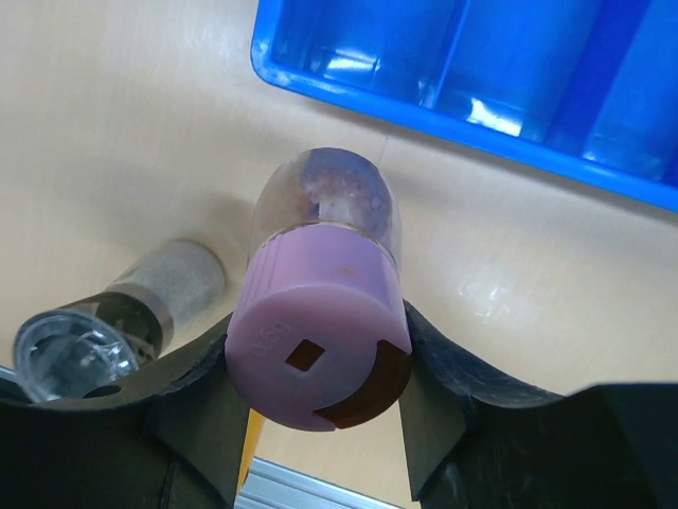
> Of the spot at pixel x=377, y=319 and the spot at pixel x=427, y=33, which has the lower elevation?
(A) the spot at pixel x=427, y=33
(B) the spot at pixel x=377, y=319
(A) the spot at pixel x=427, y=33
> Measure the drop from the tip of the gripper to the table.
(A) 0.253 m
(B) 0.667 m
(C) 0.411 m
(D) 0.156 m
(D) 0.156 m
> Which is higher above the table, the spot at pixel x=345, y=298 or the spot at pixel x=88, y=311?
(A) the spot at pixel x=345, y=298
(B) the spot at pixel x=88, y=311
(A) the spot at pixel x=345, y=298
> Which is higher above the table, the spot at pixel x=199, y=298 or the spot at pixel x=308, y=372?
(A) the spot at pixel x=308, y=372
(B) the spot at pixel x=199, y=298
(A) the spot at pixel x=308, y=372
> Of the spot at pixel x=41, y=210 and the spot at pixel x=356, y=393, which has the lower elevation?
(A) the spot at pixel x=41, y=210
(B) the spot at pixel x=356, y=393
(A) the spot at pixel x=41, y=210
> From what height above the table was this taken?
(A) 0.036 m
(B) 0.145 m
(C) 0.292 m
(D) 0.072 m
(C) 0.292 m
